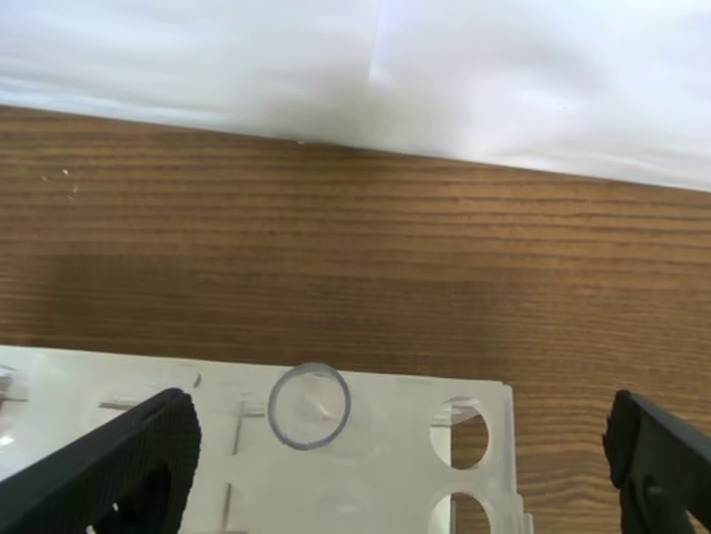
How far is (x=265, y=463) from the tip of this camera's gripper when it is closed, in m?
0.051

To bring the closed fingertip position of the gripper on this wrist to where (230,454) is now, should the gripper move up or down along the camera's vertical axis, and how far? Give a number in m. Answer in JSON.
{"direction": "down", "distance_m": 0.018}

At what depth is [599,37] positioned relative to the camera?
0.685ft

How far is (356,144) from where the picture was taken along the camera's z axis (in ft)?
0.916

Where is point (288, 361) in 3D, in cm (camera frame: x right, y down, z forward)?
(-3.0, 4.4, 22.7)

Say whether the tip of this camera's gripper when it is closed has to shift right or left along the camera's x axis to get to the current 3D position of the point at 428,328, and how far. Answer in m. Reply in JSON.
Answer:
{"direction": "right", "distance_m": 0.027}

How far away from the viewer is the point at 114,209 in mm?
255

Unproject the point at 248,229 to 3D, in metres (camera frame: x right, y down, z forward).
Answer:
(-0.054, -0.019, 0.254)

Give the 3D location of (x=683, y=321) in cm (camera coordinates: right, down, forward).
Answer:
(18.2, 3.0, 25.2)

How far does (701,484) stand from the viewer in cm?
6.3

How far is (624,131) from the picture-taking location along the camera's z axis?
253 mm

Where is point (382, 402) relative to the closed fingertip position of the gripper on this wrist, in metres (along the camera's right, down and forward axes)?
(-0.002, 0.007, 0.040)

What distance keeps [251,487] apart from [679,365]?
0.749ft

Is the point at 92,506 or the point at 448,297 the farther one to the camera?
the point at 448,297

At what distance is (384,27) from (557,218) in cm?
14.3

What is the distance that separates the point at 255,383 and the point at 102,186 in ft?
0.573

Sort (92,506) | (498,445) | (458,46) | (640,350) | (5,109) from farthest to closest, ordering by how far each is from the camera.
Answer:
(5,109) > (640,350) > (458,46) > (498,445) > (92,506)

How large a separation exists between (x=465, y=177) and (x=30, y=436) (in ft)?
0.759

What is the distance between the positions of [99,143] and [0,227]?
2.45 inches

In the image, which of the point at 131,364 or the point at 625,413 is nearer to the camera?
the point at 625,413

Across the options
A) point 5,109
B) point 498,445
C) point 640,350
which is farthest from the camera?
point 5,109

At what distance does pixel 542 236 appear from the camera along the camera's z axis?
26.8cm

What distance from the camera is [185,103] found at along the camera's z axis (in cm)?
26.2

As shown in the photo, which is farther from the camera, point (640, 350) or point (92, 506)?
point (640, 350)

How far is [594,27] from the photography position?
205 millimetres

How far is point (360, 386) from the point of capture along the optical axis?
0.140 m

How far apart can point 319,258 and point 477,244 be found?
0.087 m
